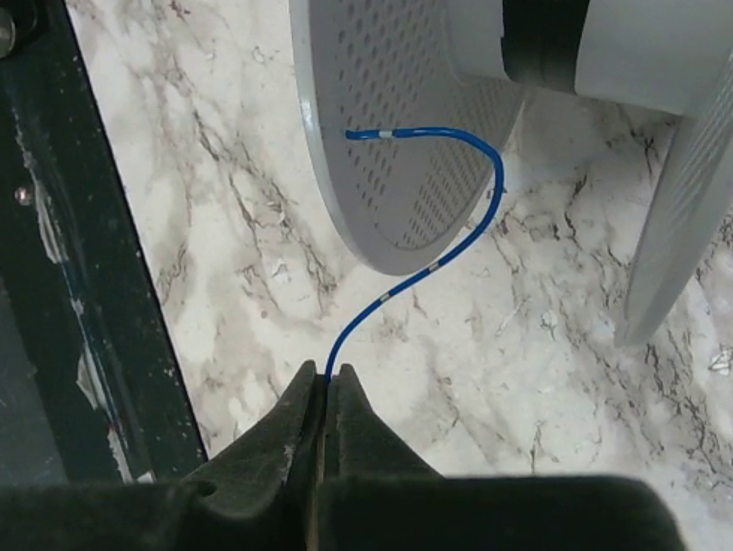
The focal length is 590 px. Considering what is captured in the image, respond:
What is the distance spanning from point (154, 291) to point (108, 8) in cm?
16.6

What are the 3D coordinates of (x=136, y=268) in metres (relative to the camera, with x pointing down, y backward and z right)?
(-0.004, -0.355, -0.140)

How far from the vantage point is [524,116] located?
0.26 metres

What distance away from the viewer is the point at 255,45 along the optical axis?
304 mm

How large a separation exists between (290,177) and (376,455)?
23.7 centimetres

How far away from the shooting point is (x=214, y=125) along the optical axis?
320 mm

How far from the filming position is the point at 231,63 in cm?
31.1

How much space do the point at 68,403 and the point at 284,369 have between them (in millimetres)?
178

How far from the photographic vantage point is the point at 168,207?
340mm

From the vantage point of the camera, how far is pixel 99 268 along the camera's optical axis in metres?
0.37

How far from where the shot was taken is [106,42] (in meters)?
0.34

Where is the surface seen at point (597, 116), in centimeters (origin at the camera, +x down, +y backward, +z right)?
(-6.5, -24.5, 9.5)

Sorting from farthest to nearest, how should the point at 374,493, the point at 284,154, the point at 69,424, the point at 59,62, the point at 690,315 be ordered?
1. the point at 69,424
2. the point at 59,62
3. the point at 284,154
4. the point at 690,315
5. the point at 374,493

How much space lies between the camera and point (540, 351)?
26.5cm

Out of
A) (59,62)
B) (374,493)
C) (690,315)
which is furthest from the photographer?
(59,62)

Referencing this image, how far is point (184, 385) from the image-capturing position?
35.5 centimetres

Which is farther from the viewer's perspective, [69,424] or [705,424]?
[69,424]

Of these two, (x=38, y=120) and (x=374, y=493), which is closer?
(x=374, y=493)

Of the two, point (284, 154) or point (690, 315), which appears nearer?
point (690, 315)

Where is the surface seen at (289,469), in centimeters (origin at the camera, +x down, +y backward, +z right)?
(2.7, -7.9, -1.1)

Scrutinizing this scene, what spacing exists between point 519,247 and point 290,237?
118 mm

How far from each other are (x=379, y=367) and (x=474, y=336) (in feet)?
0.17

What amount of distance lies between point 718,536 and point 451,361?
0.13 m
